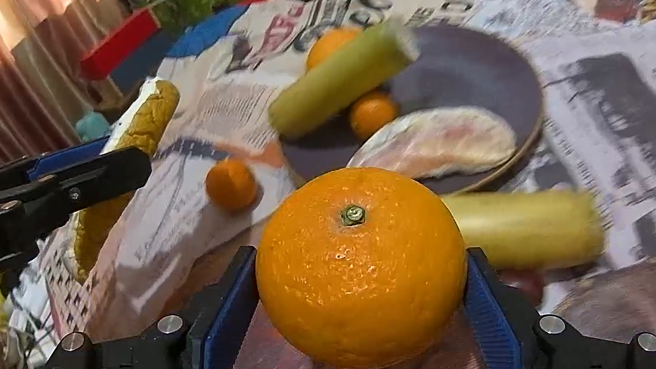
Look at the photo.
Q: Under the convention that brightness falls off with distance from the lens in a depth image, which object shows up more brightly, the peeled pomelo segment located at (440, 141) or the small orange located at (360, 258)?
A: the small orange
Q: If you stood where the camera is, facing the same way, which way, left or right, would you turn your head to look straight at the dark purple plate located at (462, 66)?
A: right
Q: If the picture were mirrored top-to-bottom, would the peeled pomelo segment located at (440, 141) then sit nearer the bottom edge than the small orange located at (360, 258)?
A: yes
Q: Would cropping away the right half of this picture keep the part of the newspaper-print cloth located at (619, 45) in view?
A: no
